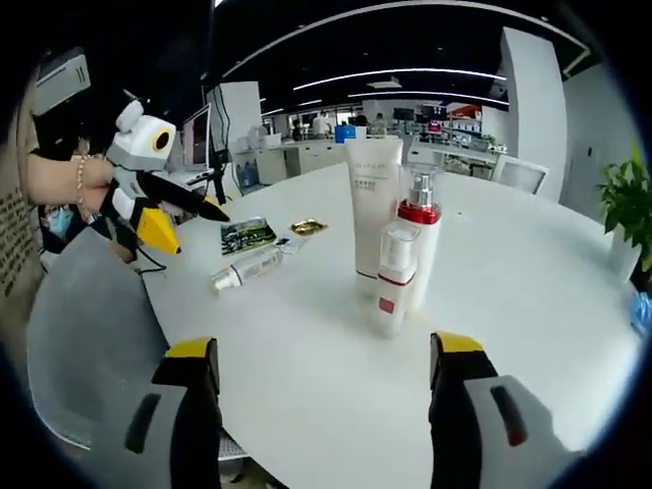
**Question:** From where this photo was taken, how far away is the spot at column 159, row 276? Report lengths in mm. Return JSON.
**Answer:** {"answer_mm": 338}

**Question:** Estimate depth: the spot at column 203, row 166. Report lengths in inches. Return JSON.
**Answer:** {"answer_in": 25}

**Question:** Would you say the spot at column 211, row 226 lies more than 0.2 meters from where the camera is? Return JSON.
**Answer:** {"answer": true}

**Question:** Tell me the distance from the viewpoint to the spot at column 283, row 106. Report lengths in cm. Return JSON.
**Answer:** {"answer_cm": 479}

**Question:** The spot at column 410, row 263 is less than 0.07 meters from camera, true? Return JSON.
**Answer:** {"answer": false}

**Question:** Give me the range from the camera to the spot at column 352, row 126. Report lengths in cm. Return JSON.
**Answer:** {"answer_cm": 267}

